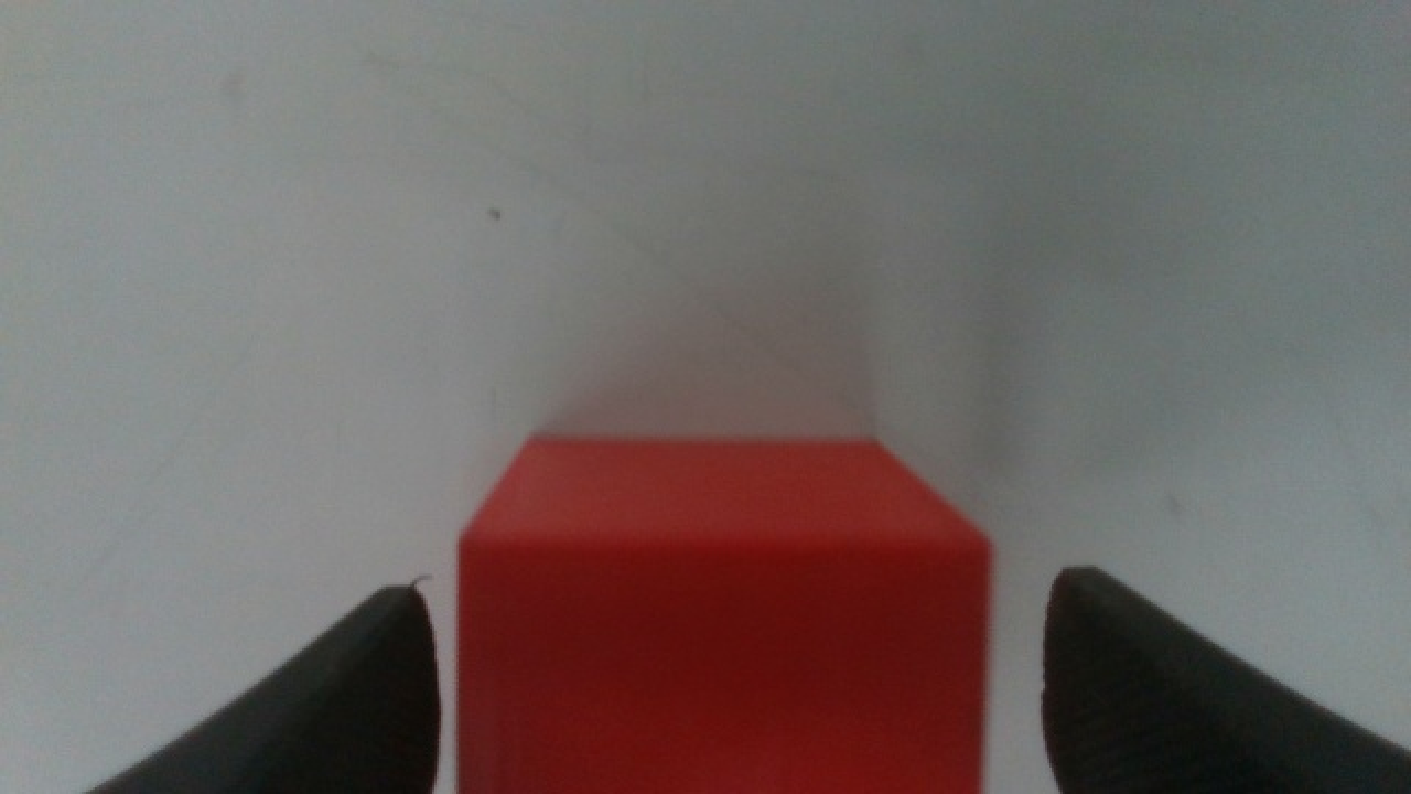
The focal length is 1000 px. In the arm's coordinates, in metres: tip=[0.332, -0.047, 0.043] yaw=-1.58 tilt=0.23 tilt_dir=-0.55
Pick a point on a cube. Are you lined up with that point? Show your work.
Cube: pixel (724, 618)
Going straight down, the gripper lands at: (738, 657)
Gap right in the picture ≈ -0.003 m
Gap up in the picture ≈ 0.010 m
Picture right, in the arm's axes = (cos(yaw), sin(yaw)) = (cos(-1.58), sin(-1.58)) = (-0.009, -1.000)
Picture up, in the arm's axes = (-sin(yaw), cos(yaw)) = (1.000, -0.009)
Move = gap right * picture right + gap up * picture up = -0.003 * (-0.009, -1.000) + 0.010 * (1.000, -0.009) = (0.010, 0.003) m
New position = tip + move = (0.332, -0.047) + (0.010, 0.003) = (0.342, -0.044) m
Distance to move = sqrt(0.010^2 + 0.003^2) = 0.010 m
Lined up (within 0.02 m)? 0.010 < 0.02, so yes
